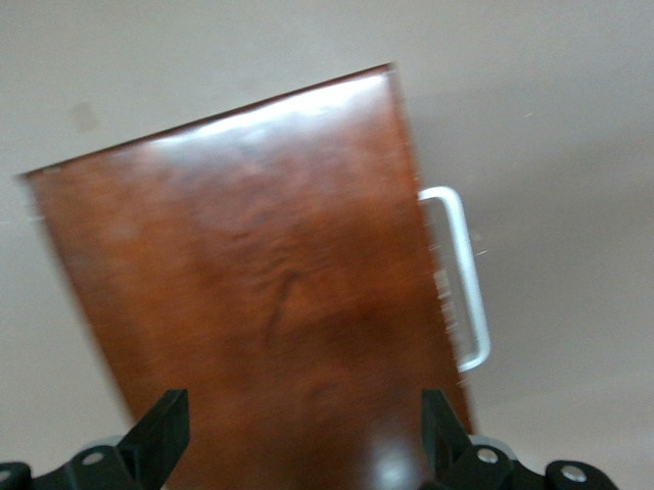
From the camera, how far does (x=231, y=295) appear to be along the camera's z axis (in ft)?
0.916

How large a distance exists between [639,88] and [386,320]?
41.1 centimetres

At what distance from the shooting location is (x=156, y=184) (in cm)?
26.1

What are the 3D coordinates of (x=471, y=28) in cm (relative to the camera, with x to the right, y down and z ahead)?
(15.3, -24.0, 42.5)

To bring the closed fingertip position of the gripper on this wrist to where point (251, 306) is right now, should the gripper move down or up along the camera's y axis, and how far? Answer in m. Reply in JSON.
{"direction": "up", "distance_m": 0.021}

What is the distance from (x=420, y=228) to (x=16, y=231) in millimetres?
493

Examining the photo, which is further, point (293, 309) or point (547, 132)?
point (547, 132)

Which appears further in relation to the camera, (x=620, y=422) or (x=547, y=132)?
(x=620, y=422)

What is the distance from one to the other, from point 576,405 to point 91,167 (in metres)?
0.630

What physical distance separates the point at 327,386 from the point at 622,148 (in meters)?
0.435

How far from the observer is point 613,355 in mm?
521

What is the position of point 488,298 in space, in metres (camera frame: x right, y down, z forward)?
(0.201, 0.062, 0.500)

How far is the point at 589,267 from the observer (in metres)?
0.491

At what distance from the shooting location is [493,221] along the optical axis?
1.563ft

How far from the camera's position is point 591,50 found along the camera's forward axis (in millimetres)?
429

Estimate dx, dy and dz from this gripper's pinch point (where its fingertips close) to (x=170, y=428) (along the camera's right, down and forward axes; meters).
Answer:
(-0.045, -0.001, -0.029)

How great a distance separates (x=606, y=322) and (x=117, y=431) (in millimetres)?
672

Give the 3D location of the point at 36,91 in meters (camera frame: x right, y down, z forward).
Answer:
(-0.330, -0.178, 0.441)

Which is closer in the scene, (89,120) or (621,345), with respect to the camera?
(89,120)

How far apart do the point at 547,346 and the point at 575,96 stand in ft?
1.016

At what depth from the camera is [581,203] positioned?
1.545ft

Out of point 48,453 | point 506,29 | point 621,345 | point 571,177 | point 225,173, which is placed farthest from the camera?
point 48,453

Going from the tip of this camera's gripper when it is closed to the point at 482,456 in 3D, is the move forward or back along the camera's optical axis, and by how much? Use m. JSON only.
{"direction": "back", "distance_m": 0.062}

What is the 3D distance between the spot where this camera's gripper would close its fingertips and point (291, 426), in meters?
0.161

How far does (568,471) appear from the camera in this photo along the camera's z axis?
0.094 m

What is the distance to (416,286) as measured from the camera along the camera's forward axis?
0.913 feet

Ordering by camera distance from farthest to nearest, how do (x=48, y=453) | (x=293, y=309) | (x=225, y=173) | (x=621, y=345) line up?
(x=48, y=453)
(x=621, y=345)
(x=293, y=309)
(x=225, y=173)
